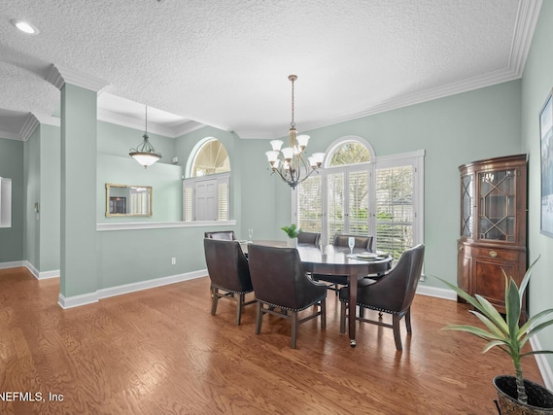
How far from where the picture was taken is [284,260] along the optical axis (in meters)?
2.42

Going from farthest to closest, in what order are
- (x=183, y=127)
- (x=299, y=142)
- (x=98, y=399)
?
(x=183, y=127)
(x=299, y=142)
(x=98, y=399)

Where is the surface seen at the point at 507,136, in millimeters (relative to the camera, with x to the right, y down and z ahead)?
(2878, -884, 3546)

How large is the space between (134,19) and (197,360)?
3042 millimetres

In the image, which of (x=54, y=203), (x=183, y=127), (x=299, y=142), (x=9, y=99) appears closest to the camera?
(x=299, y=142)

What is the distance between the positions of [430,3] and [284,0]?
48.3 inches

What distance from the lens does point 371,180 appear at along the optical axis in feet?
15.2

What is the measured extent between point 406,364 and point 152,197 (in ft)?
20.6

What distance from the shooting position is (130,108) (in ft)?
19.1

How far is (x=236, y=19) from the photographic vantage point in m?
2.50

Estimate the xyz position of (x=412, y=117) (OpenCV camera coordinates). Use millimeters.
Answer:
(2053, -1368, 4266)

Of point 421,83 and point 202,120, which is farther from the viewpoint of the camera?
point 202,120

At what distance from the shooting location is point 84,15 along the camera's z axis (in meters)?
2.42

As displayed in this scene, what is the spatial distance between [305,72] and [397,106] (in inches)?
70.5

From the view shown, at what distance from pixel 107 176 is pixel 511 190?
6873mm

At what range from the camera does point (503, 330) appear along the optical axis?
1.47m

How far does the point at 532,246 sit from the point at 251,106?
13.1 feet

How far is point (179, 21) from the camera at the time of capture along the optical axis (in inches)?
99.4

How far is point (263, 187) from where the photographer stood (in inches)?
235

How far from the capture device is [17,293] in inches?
160

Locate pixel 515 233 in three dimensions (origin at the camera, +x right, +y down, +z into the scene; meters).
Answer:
(2.56, 0.28, 3.05)

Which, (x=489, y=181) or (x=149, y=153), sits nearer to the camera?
(x=489, y=181)

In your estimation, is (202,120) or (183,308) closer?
(183,308)
